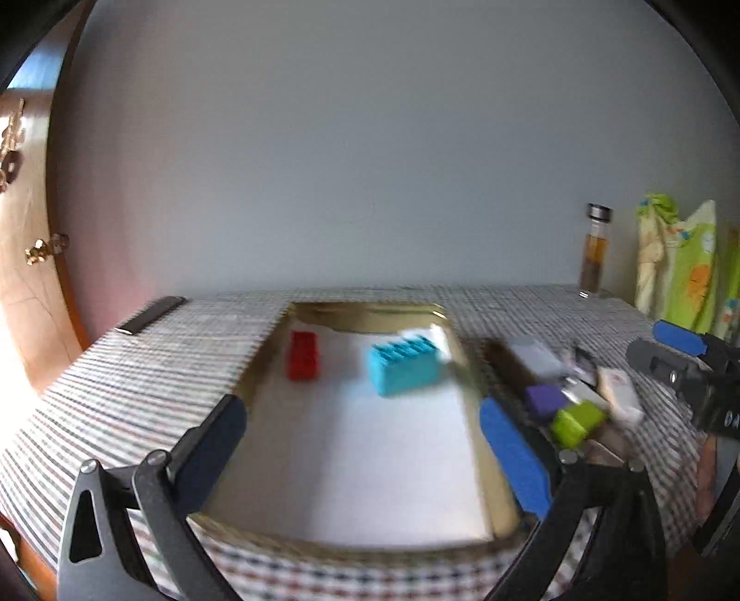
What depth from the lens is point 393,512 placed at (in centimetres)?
15.2

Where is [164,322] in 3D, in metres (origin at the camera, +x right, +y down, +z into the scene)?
(-0.354, 0.013, 0.417)

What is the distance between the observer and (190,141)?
0.421 meters

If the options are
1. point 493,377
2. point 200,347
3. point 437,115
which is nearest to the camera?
point 493,377

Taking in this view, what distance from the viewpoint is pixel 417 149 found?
448 mm

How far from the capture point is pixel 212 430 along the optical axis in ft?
0.247

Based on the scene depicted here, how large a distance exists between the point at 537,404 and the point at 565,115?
62.8 centimetres

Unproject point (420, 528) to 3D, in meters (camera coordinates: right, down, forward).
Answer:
(0.037, 0.134, 0.139)

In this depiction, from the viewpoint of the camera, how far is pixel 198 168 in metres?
0.449

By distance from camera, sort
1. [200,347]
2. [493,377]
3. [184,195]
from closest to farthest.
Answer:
[493,377], [200,347], [184,195]

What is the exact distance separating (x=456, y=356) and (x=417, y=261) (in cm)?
29.8

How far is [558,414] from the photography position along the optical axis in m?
0.197

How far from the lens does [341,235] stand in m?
0.519

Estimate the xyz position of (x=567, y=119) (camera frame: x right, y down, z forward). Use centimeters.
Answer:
(46.2, -44.0, 38.9)

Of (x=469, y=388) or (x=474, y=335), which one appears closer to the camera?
(x=469, y=388)

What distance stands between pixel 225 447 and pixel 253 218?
508 mm

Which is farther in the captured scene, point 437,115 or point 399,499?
point 437,115

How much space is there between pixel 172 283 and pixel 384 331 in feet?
1.686

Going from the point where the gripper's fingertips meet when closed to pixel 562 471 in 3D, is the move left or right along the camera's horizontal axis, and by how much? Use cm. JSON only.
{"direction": "right", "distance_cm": 5.4}

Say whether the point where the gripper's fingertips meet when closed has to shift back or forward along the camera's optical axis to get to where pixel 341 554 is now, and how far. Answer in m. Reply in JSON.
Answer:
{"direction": "back", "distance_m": 0.024}

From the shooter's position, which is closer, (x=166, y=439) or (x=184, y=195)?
(x=166, y=439)

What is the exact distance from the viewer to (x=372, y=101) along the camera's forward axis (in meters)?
0.408

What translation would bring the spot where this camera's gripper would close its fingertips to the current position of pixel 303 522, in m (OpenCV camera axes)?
(-0.037, 0.098, 0.013)

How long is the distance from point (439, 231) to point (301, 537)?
1.708ft

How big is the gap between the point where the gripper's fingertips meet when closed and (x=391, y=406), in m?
0.130

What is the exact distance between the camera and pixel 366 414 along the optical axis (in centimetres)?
24.0

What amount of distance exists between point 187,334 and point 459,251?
0.514 m
